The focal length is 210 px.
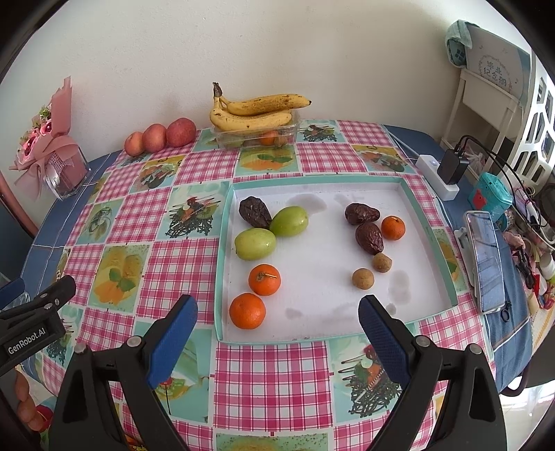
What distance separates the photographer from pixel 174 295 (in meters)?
0.243

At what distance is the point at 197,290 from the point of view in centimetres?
24.7

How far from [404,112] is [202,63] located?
553 millimetres

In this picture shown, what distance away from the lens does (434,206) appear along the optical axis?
304mm

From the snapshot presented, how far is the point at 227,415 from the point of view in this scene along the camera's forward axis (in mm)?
158

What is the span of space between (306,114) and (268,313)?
49.1 cm

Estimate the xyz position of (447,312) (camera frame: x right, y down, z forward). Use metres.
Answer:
(0.228, 0.098, 0.203)

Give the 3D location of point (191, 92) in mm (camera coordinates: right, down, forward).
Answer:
(-218, -373, 418)

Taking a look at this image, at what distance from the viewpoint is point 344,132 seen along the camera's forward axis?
0.452 m

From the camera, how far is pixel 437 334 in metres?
0.189

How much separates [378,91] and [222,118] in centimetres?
40.7

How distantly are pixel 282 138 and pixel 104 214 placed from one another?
0.410 meters

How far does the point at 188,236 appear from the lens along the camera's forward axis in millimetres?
296

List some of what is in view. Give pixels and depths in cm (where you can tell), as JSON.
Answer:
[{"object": "dark wrinkled fruit", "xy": [254, 212], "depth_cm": 27.8}, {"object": "power strip", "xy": [436, 177], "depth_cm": 32.0}, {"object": "phone", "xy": [485, 264]}]

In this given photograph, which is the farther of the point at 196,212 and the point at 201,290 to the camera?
the point at 196,212

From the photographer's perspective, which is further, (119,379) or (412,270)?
(412,270)

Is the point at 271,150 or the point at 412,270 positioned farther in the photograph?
the point at 271,150

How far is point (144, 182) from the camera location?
376 mm
